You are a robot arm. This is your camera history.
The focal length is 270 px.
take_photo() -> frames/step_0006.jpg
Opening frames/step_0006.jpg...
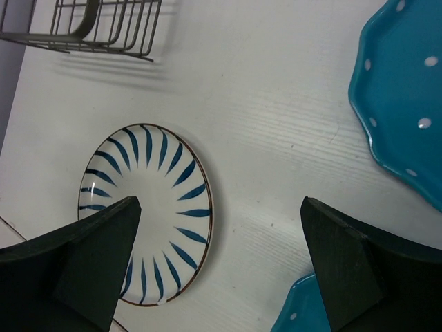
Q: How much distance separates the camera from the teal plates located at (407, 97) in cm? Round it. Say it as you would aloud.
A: twenty centimetres
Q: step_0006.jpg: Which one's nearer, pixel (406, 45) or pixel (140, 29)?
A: pixel (406, 45)
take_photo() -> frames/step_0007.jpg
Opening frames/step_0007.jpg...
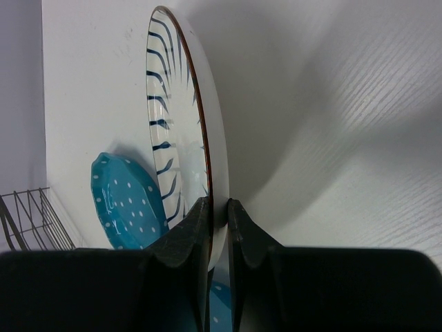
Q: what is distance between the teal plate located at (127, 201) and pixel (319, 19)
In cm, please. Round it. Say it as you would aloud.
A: thirty-four centimetres
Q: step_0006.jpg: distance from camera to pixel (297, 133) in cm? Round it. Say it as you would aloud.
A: twenty-four centimetres
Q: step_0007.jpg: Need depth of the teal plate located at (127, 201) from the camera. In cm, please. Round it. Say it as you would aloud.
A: forty centimetres
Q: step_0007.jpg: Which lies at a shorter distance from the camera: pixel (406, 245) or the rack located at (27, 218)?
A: pixel (406, 245)
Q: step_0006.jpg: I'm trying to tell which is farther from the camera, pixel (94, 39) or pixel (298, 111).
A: pixel (94, 39)
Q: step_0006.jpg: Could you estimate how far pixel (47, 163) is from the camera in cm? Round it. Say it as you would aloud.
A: forty-three centimetres
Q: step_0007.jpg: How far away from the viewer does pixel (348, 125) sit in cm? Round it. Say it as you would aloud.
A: seventeen centimetres
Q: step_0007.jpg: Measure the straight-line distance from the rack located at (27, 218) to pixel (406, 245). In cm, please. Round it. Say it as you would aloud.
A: one hundred two centimetres
